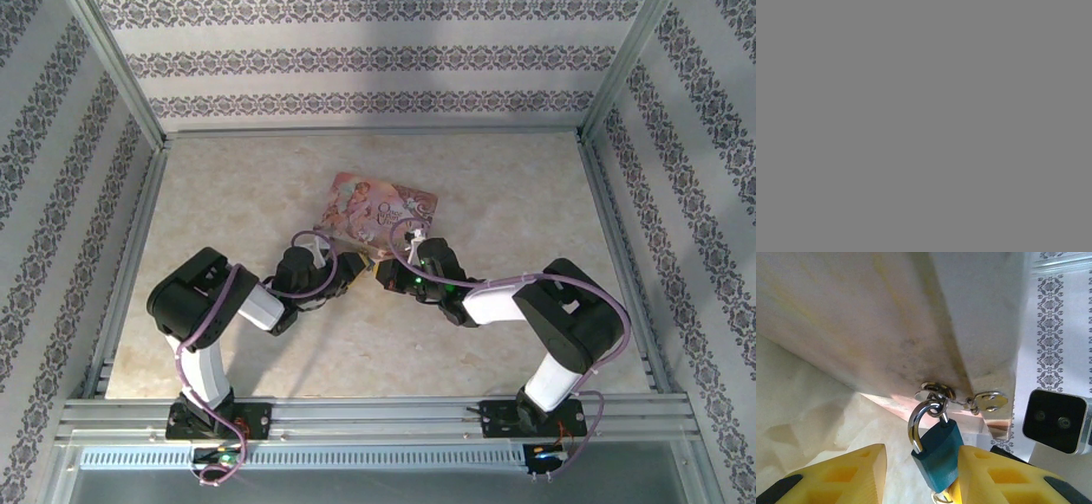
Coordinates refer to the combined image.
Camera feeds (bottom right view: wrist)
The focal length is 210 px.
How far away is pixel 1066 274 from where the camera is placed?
2.098ft

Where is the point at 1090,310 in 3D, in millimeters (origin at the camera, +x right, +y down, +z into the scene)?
(505, -205, 607)

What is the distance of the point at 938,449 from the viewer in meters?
0.090

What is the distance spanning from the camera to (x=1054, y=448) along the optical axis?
15.0cm

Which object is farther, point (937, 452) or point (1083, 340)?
point (1083, 340)

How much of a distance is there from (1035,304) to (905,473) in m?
0.701

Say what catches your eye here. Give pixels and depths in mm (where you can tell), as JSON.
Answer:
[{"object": "small metal ring", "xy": [934, 414]}, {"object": "padlock", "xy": [937, 453], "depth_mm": 91}]

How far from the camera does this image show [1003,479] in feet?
0.236

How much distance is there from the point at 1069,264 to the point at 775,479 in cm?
84.5

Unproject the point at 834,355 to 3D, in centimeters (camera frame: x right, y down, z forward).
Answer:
(-3.4, -1.0, 8.1)

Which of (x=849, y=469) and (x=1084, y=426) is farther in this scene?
(x=1084, y=426)

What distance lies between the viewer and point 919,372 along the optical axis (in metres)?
0.079

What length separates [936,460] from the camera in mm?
91

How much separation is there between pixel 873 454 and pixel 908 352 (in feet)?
0.136

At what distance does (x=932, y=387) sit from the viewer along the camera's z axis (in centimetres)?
8.8

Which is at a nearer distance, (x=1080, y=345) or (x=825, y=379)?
(x=825, y=379)

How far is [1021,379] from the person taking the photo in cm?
66.1
